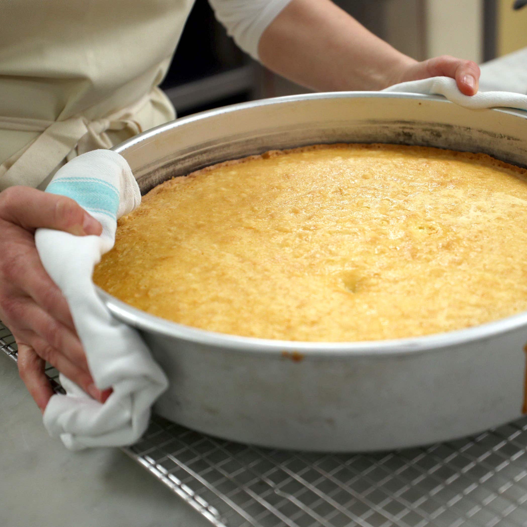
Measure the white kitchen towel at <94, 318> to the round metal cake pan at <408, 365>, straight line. That's roughly 0.194 meters.
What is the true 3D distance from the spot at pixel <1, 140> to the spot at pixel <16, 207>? Estimated: 0.227 meters.
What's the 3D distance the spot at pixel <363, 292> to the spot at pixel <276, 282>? They're about 0.066 meters apart.
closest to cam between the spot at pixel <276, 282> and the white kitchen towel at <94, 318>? That would be the white kitchen towel at <94, 318>.
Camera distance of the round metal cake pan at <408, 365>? I'd estimate 0.542 meters.
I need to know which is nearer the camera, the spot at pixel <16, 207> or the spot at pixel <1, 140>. The spot at pixel <16, 207> is nearer the lens.
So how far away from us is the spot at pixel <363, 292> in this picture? Its depth is about 0.683 meters.
